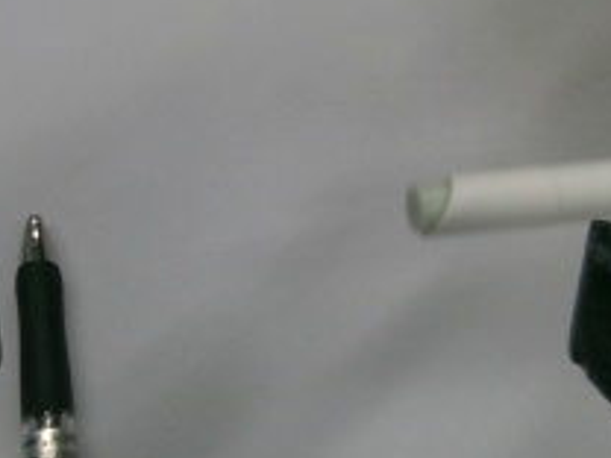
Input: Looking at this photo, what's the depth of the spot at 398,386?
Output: 0.162 metres.
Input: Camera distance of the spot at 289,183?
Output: 0.188 metres.
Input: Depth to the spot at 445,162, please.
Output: 0.199 metres.
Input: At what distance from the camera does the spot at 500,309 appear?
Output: 0.177 metres.
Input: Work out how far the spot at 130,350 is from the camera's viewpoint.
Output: 0.156 metres.
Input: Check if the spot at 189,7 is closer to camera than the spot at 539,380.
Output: Nope.
